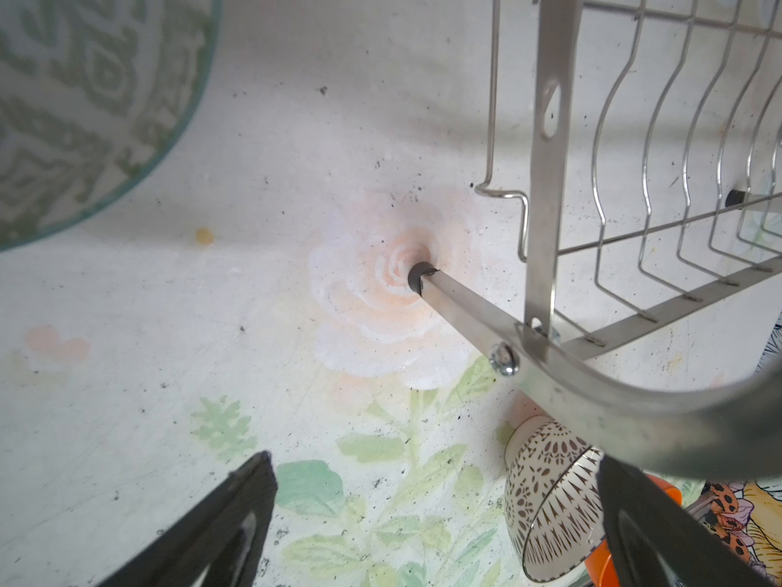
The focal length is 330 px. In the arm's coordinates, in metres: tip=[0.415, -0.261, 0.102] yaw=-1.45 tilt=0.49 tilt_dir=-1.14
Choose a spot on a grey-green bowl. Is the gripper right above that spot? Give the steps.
Grey-green bowl: pixel (70, 111)
Going straight down, the gripper lands at: (355, 338)
Error right in the picture ≈ -0.079 m
Error up in the picture ≈ 0.091 m
Picture right, in the arm's axes = (cos(yaw), sin(yaw)) = (cos(-1.45), sin(-1.45)) = (0.121, -0.993)
Picture up, in the arm's axes = (-sin(yaw), cos(yaw)) = (0.993, 0.121)
Move = error right × picture right + error up × picture up = -0.079 × (0.121, -0.993) + 0.091 × (0.993, 0.121) = (0.081, 0.089) m
New position = tip + move = (0.415, -0.261) + (0.081, 0.089) = (0.496, -0.172) m
Distance to move = √(0.081² + 0.089²) = 0.120 m
Lined up (within 0.02 m)? 0.120 ≥ 0.02, so no
